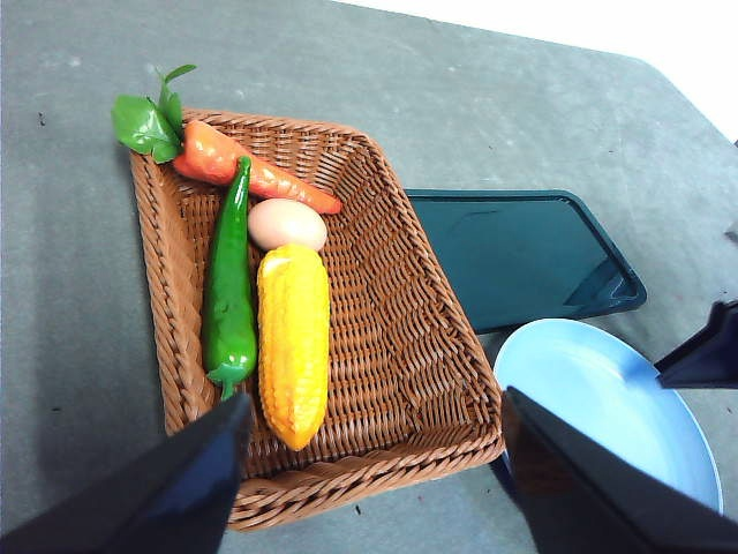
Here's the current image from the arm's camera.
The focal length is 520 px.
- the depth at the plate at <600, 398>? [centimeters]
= 45.6
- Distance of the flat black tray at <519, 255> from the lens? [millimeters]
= 538
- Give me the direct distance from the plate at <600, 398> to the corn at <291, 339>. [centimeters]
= 28.9
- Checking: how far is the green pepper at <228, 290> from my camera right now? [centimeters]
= 34.2
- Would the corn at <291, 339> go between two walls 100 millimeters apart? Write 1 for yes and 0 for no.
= 1
